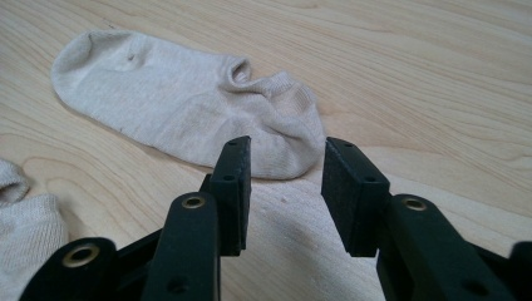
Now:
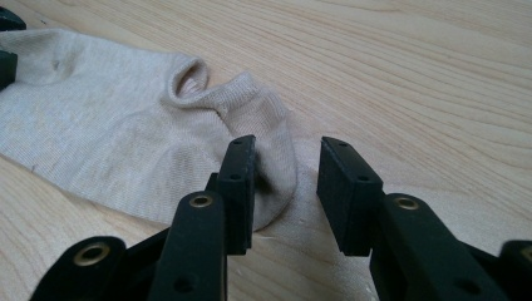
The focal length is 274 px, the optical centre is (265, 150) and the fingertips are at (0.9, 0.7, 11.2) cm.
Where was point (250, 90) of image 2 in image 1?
[287, 83]
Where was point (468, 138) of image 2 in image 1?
[443, 119]
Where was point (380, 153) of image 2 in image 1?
[380, 126]
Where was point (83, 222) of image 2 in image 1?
[163, 167]
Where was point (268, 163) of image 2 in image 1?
[304, 131]
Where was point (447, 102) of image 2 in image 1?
[427, 95]
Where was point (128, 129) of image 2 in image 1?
[197, 104]
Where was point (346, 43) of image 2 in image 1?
[352, 52]
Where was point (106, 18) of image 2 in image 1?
[162, 25]
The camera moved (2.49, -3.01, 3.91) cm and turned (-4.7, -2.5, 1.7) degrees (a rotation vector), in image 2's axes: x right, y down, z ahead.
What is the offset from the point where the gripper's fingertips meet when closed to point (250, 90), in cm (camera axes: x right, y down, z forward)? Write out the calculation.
In image 1: (287, 83)
Lens distortion: small
With the camera's turn undone = (287, 83) rotated by (4.7, 2.5, -1.7) degrees = (297, 57)
Shift in x = 297 - 250 = 47 px
Pixels from centre = 297 - 265 = 32 px
Depth = (focal length * move right - pixels from centre * move ahead) / shift = (274 * 2.49 - 32 * 3.91) / 47 = (682.26 - 125.12) / 47 = 557.14 / 47 = 11.9 cm
Right of the camera = (x - centre x) * depth / focal length = (250 - 265) * 11.9 / 274 = -0.7 cm
Down from the camera = (y - centre y) * depth / focal length = (90 - 150) * 11.9 / 274 = -2.6 cm
Offset = (right, down, depth) - fingertips = (-0.7, -2.6, 11.9) - (0.9, 0.7, 11.2) = (-1.6, -3.3, 0.7) cm
Between the fingers? no
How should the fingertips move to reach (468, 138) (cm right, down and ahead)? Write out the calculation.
In image 1: (443, 119)
Lens distortion: small
With the camera's turn undone = (443, 119) rotated by (4.7, 2.5, -1.7) degrees = (462, 89)
Shift in y = 89 - 138 = -49 px
Pixels from centre = 89 - 150 = -61 px
Depth = (focal length * move down - pixels from centre * move ahead) / shift = (274 * (-3.01) - (-61) * 3.91) / (-49) = (-824.74 - (-238.51)) / (-49) = -586.23 / (-49) = 12.0 cm
Right of the camera = (x - centre x) * depth / focal length = (468 - 265) * 12.0 / 274 = 8.9 cm
Down from the camera = (y - centre y) * depth / focal length = (138 - 150) * 12.0 / 274 = -0.5 cm
Offset = (right, down, depth) - fingertips = (8.9, -0.5, 12.0) - (0.9, 0.7, 11.2) = (8.0, -1.2, 0.8) cm
Between the fingers? no
